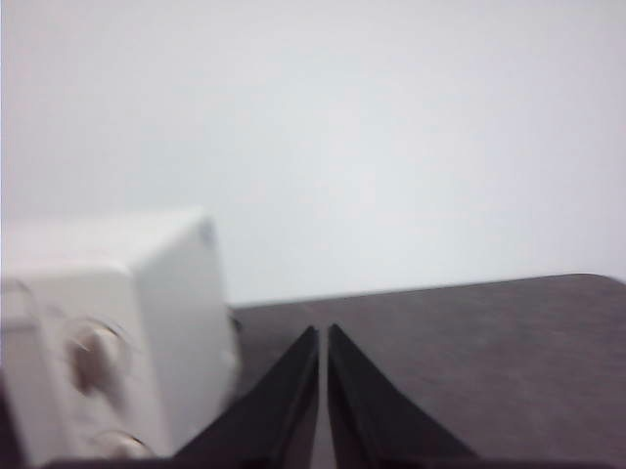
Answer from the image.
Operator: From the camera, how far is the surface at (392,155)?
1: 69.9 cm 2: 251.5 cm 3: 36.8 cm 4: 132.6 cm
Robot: 1
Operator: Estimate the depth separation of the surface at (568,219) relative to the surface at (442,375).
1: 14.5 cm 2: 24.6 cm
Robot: 2
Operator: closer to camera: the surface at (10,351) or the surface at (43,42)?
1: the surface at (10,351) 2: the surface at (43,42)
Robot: 1
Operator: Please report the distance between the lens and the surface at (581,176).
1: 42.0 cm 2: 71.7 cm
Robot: 2
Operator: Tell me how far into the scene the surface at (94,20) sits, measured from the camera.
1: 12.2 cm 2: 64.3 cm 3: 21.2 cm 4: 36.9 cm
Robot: 2
